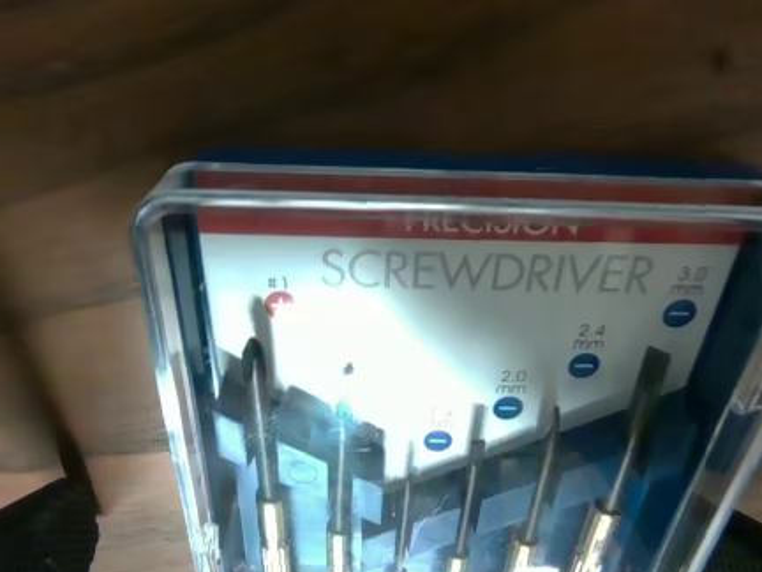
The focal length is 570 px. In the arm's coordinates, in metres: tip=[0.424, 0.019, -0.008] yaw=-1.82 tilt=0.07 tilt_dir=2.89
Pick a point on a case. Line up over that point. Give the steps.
Case: at (485, 346)
Where the gripper would land: (360, 525)
Offset right in the image ≈ 0.017 m
Offset up in the image ≈ 0.035 m
Image right, in the arm's axes = (cos(yaw), sin(yaw)) = (cos(-1.82), sin(-1.82)) = (-0.247, -0.969)
Image up, in the arm's axes = (-sin(yaw), cos(yaw)) = (0.969, -0.247)
Move = offset right × image right + offset up × image up = 0.017 × (-0.247, -0.969) + 0.035 × (0.969, -0.247) = (0.030, -0.025) m
Goal = tip + move = (0.424, 0.019) + (0.030, -0.025) = (0.454, -0.006) m
Distance to move = √(0.030² + (-0.025)²) = 0.039 m
Lined up before moving (within 0.02 m)? 0.039 ≥ 0.02, so no
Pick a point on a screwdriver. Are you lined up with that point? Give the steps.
Screwdriver: at (604, 518)
Where the gripper would land: (360, 525)
Offset right in the image ≈ 0.039 m
Offset up in the image ≈ 0.004 m
Image right, in the arm's axes = (cos(yaw), sin(yaw)) = (cos(-1.82), sin(-1.82)) = (-0.247, -0.969)
Image up, in the arm's axes = (-sin(yaw), cos(yaw)) = (0.969, -0.247)
Move = offset right × image right + offset up × image up = 0.039 × (-0.247, -0.969) + 0.004 × (0.969, -0.247) = (-0.006, -0.039) m
Goal = tip + move = (0.424, 0.019) + (-0.006, -0.039) = (0.418, -0.020) m
Distance to move = √((-0.006)² + (-0.039)²) = 0.039 m
Lined up (within 0.02 m)? 0.039 ≥ 0.02, so no
